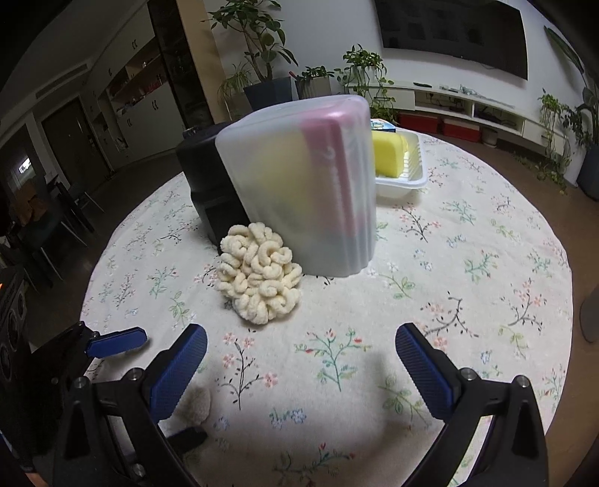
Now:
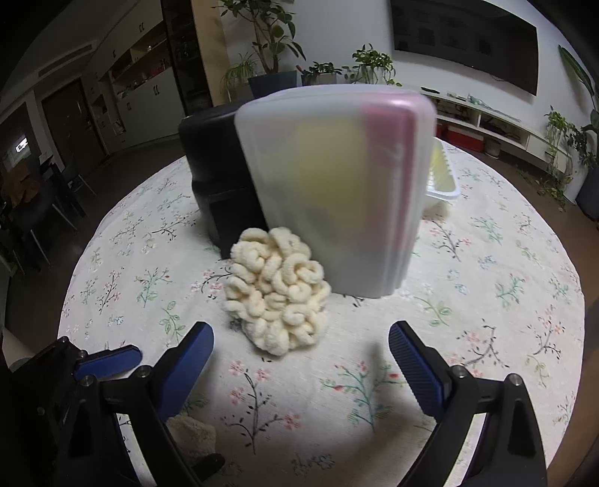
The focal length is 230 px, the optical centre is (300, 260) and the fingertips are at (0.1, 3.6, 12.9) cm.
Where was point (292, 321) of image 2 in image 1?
[266, 293]
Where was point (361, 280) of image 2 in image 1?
[327, 261]
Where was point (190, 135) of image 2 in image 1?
[185, 156]
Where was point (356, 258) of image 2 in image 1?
[318, 242]
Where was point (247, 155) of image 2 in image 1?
[227, 169]
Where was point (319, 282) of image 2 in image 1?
[289, 263]
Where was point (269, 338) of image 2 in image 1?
[250, 308]
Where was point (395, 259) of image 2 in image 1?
[352, 242]
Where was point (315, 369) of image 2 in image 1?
[290, 335]
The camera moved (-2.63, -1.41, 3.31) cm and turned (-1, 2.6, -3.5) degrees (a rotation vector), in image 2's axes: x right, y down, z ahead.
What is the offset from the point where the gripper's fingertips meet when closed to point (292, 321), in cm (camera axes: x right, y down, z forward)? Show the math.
In image 1: (266, 293)
Lens distortion: small
Without the rotation = (266, 293) rotated by (1, -2.6, 3.5) degrees = (254, 287)
Shift in x = 254 - 292 = -38 px
Pixels from centre = 254 - 300 = -46 px
Depth = (focal length * move right - pixels from centre * move ahead) / shift = (230 * (-2.63) - (-46) * 3.31) / (-38) = (-604.9 - (-152.26)) / (-38) = -452.64 / (-38) = 11.9 cm
Right of the camera = (x - centre x) * depth / focal length = (292 - 300) * 11.9 / 230 = -0.4 cm
Down from the camera = (y - centre y) * depth / focal length = (321 - 260) * 11.9 / 230 = 3.2 cm
Offset = (right, down, depth) - fingertips = (-0.4, 3.2, 11.9) - (0.1, 3.6, 12.9) = (-0.5, -0.4, -1.0) cm
Would the fingertips close on that exact spot? yes
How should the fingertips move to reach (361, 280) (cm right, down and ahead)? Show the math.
In image 1: (327, 261)
Lens distortion: small
Without the rotation = (327, 261) rotated by (1, -2.6, 3.5) degrees = (316, 258)
Shift in x = 316 - 361 = -45 px
Pixels from centre = 316 - 300 = 16 px
Depth = (focal length * move right - pixels from centre * move ahead) / shift = (230 * (-2.63) - 16 * 3.31) / (-45) = (-604.9 - 52.96) / (-45) = -657.86 / (-45) = 14.6 cm
Right of the camera = (x - centre x) * depth / focal length = (361 - 300) * 14.6 / 230 = 3.9 cm
Down from the camera = (y - centre y) * depth / focal length = (280 - 260) * 14.6 / 230 = 1.3 cm
Offset = (right, down, depth) - fingertips = (3.9, 1.3, 14.6) - (0.1, 3.6, 12.9) = (3.8, -2.3, 1.7) cm
Would the fingertips close on that exact spot? no
